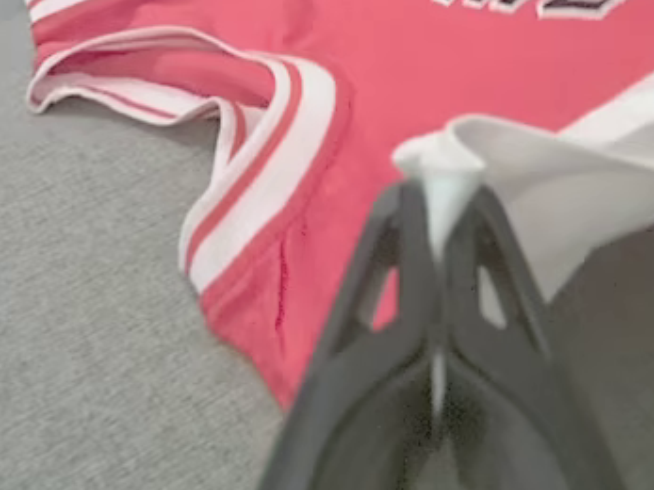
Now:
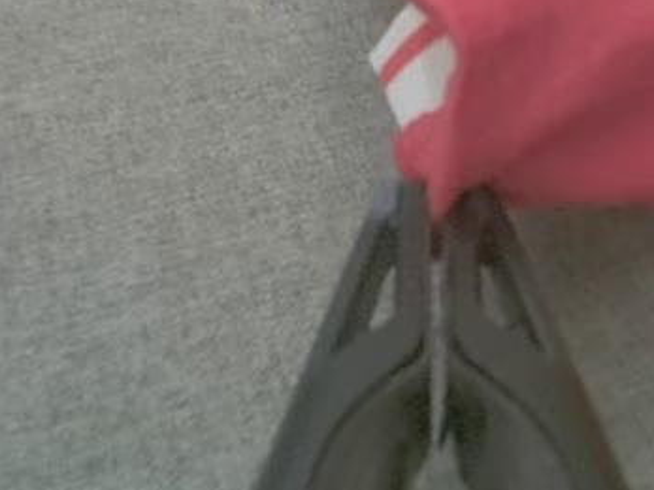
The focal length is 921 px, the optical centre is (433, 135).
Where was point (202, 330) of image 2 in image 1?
[115, 388]
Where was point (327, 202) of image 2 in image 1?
[167, 313]
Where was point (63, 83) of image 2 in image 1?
[9, 294]
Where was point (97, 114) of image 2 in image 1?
[33, 304]
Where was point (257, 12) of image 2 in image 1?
[110, 227]
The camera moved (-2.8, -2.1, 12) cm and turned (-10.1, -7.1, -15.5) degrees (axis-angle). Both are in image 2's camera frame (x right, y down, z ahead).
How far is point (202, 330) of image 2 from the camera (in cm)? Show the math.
Same point in image 1: (115, 388)
Lens distortion: small
Corrected for the turn = (115, 388) rotated by (10.1, 7.1, 15.5) degrees = (212, 143)
Shift in y = 143 - 330 = -187 px
Pixels from centre = 143 - 135 = 8 px
Depth = (focal length × move down - pixels from centre × move ahead) / shift = (921 × (-2.1) - 8 × 12) / (-187) = (-1934.1 - 96) / (-187) = -2030.1 / (-187) = 10.9 cm
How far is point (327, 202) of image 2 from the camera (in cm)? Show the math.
Same point in image 1: (167, 313)
Lens distortion: small
Corrected for the turn = (167, 313) rotated by (10.1, 7.1, 15.5) degrees = (274, 88)
Shift in y = 88 - 202 = -114 px
Pixels from centre = 88 - 135 = -47 px
Depth = (focal length × move down - pixels from centre × move ahead) / shift = (921 × (-2.1) - (-47) × 12) / (-114) = (-1934.1 - (-564)) / (-114) = -1370.1 / (-114) = 12.0 cm
